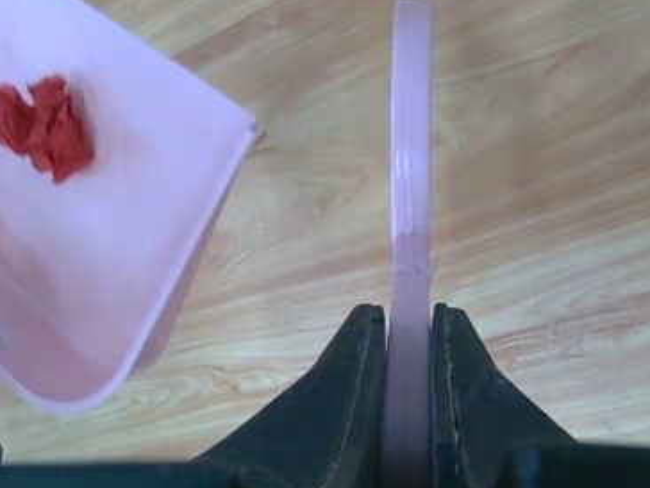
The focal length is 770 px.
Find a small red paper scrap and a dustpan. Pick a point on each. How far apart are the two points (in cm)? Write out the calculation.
Small red paper scrap: at (41, 129), depth ≈ 27.0 cm
Dustpan: at (47, 267), depth ≈ 28.9 cm
Offset across the image ≈ 5.0 cm
Depth offset = 28.9 - 27.0 = 1.9 cm
Total distance = sqrt(offset across the image^2 + depth offset^2) = sqrt(5.0^2 + 1.9^2) = 5.3 cm
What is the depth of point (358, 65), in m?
0.398
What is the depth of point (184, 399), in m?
0.477
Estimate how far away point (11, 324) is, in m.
0.283
